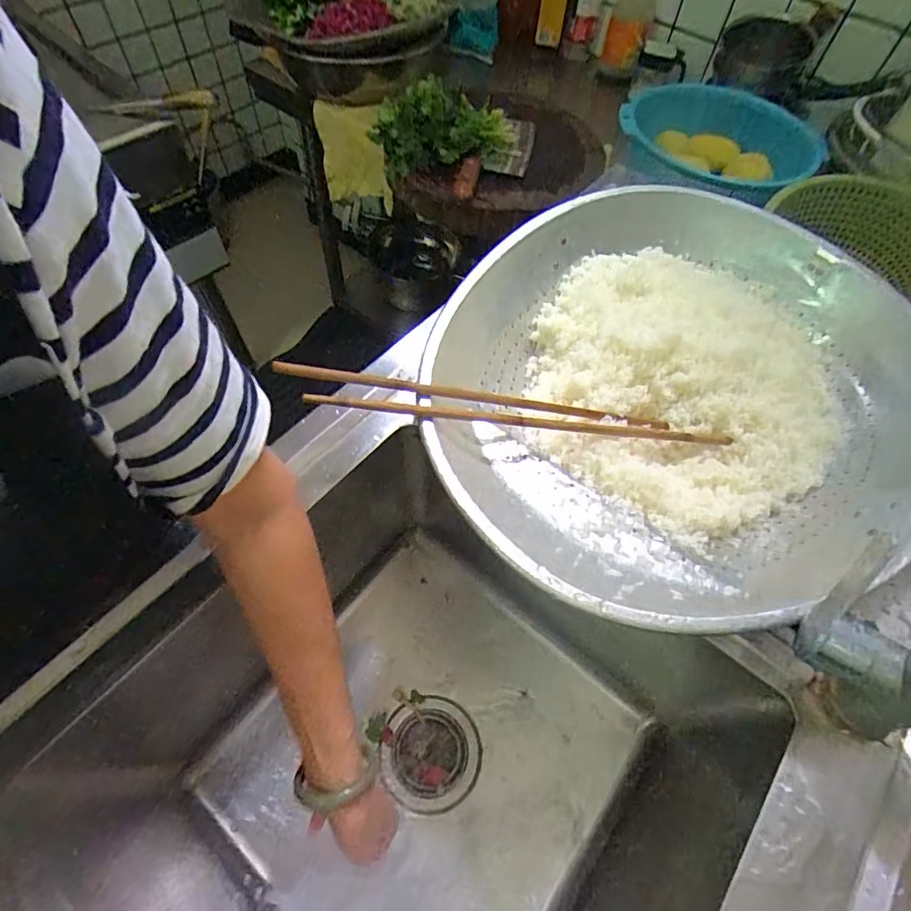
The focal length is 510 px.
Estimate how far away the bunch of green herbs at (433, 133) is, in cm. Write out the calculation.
Edges: (376, 144), (499, 108)
True size ≈ 20.6 cm
Size in pixels = √((499 - 376)² + (144 - 108)²) = 128 px
Depth = focal length · true size / size in pixels = 510 · 20.6 / 128 = 82.1 cm
